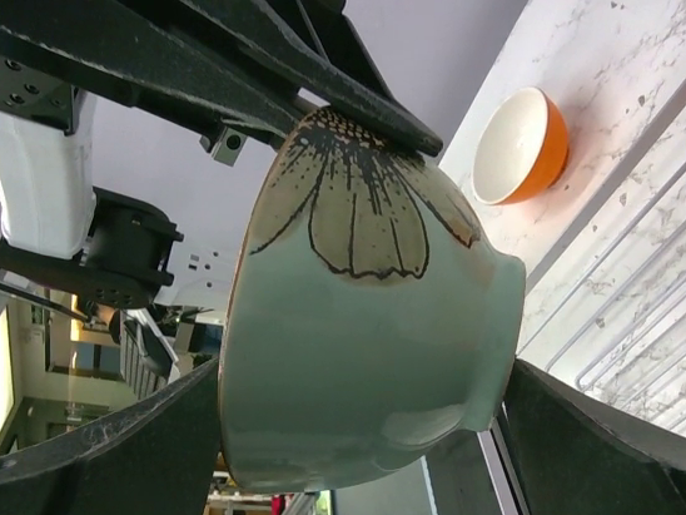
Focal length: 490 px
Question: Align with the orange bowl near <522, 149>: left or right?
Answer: right

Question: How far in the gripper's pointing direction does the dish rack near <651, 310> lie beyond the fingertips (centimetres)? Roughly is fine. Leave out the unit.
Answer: 15

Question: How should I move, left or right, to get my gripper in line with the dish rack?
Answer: right

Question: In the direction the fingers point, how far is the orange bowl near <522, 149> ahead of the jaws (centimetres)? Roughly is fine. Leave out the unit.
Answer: 38

